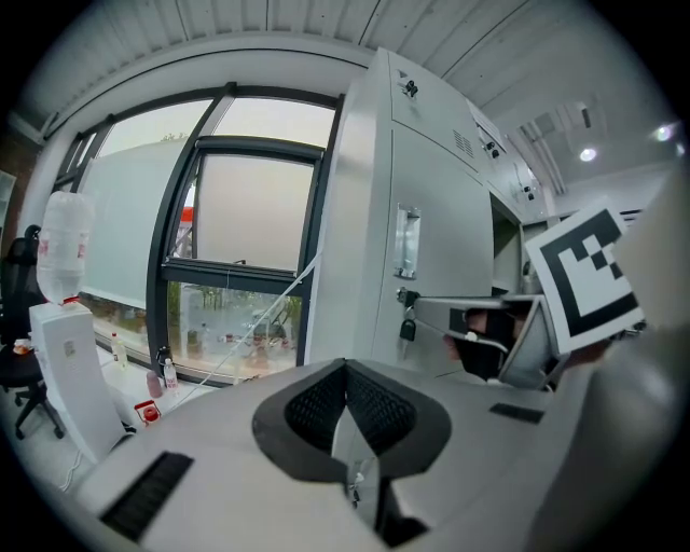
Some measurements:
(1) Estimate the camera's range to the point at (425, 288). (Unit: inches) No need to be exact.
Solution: Depth: 9 inches.
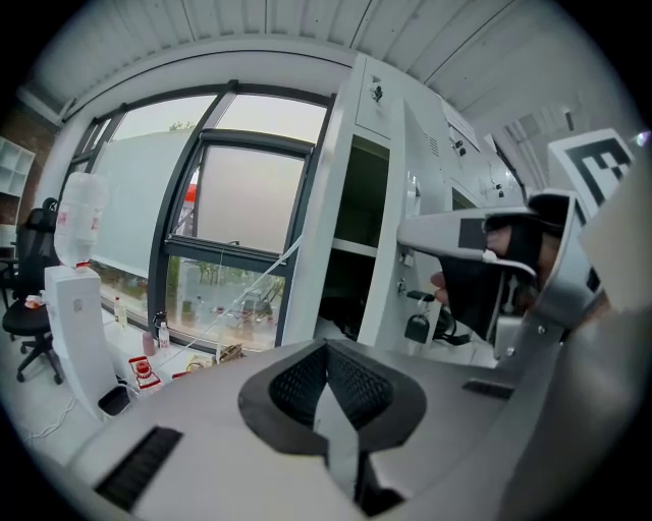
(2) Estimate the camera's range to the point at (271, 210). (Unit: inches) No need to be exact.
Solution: Depth: 41 inches.
